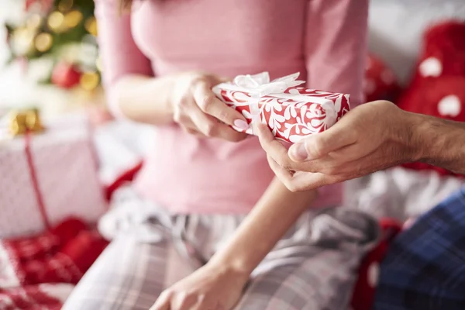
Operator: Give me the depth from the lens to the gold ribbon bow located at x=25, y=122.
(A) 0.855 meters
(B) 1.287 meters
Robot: B
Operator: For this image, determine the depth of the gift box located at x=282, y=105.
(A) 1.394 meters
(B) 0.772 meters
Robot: B
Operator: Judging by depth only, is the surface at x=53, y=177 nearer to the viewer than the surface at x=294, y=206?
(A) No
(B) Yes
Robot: A
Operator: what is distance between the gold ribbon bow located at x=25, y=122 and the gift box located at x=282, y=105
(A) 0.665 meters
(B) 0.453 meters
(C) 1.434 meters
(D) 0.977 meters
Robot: A
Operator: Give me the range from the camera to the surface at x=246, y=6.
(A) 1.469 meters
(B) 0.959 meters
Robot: B
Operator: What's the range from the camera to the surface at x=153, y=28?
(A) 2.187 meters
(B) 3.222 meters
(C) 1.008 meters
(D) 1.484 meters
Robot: C
